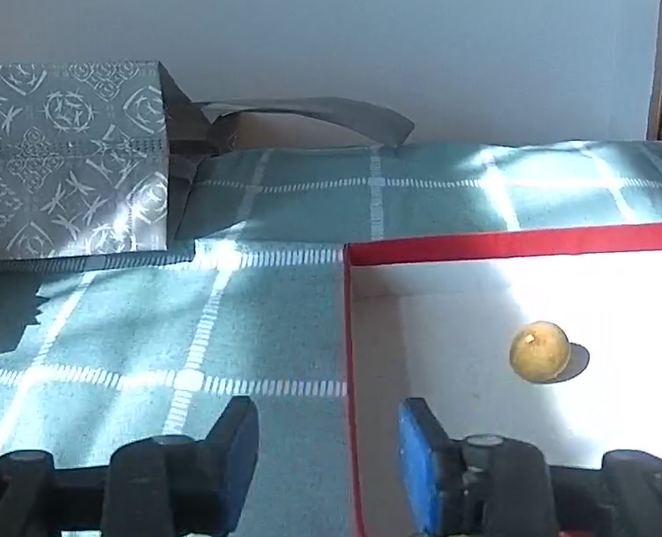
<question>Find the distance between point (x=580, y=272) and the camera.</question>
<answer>About 34.9 cm</answer>
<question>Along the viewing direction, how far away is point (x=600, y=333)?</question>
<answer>About 31.4 cm</answer>
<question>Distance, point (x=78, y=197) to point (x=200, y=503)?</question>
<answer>About 33.3 cm</answer>
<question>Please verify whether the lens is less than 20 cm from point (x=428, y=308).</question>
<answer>No</answer>
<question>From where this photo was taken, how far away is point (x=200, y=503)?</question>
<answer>About 9.8 cm</answer>
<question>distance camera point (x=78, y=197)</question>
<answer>About 39.0 cm</answer>
